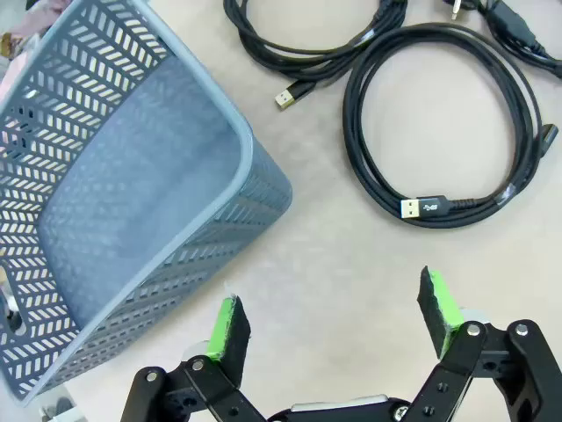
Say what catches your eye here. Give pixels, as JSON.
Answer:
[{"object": "USB cable", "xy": [430, 208]}]

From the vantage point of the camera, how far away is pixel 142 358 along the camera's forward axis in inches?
10.83

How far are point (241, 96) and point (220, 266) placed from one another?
146 mm

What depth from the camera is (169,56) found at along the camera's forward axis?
281mm

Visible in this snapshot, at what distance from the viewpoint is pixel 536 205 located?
0.197m

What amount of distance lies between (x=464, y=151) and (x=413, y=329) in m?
0.142

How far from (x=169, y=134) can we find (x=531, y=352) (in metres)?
0.297

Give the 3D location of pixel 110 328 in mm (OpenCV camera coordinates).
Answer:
(-102, 67, 162)

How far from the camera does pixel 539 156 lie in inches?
7.25

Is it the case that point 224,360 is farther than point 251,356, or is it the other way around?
point 251,356

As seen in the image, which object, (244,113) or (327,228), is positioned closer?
(327,228)

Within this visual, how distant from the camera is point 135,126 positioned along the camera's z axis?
0.938 ft

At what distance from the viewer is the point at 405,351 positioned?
21.9 cm

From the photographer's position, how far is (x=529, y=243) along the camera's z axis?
0.198 m

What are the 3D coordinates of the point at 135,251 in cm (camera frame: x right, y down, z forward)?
(-13.8, 3.3, 27.8)

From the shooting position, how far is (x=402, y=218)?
0.209 m

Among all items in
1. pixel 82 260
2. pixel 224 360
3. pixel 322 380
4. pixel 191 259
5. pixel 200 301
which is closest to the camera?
pixel 224 360

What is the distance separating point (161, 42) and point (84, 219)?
0.653ft
